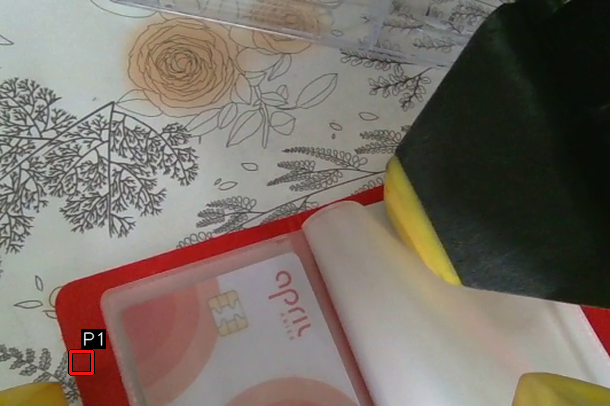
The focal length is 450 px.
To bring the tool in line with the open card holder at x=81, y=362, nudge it left.
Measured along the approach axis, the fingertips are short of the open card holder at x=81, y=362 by 2.3 cm.
